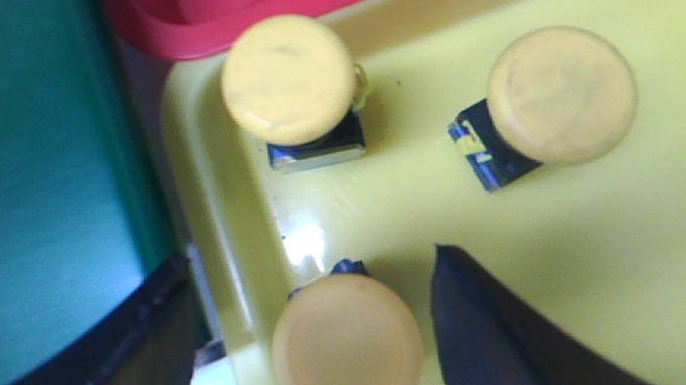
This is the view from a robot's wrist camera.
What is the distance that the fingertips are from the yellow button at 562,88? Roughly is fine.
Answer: Distance is 9 centimetres.
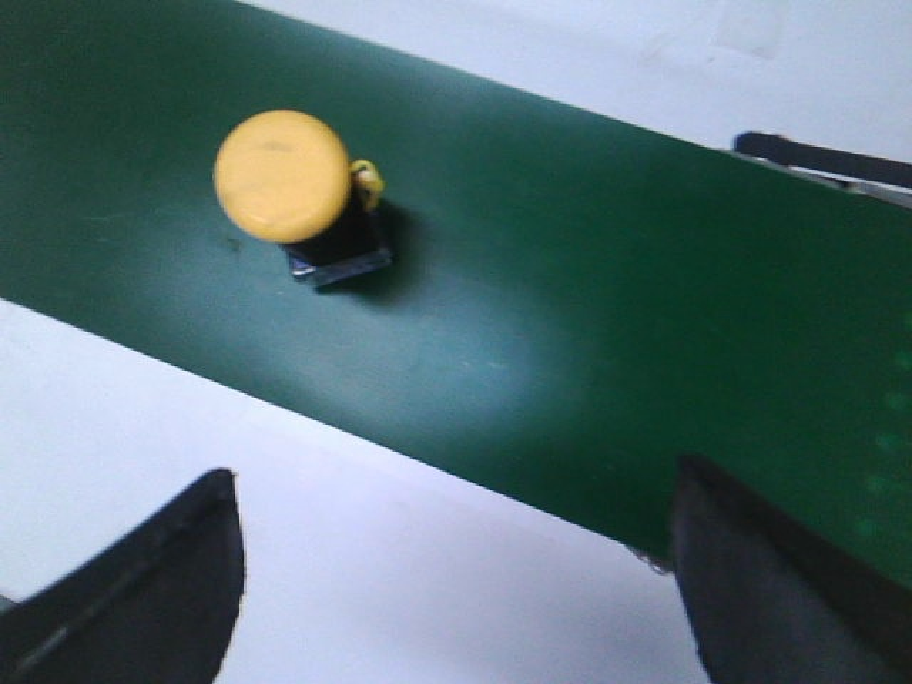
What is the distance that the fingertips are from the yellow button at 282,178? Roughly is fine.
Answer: Distance is 11 centimetres.
